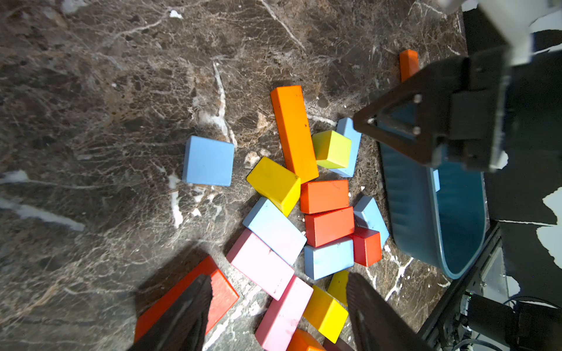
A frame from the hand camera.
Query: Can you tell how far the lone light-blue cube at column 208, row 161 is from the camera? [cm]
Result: Approximately 13.4 cm.
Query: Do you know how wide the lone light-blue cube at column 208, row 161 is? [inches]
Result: Approximately 1.3 in.
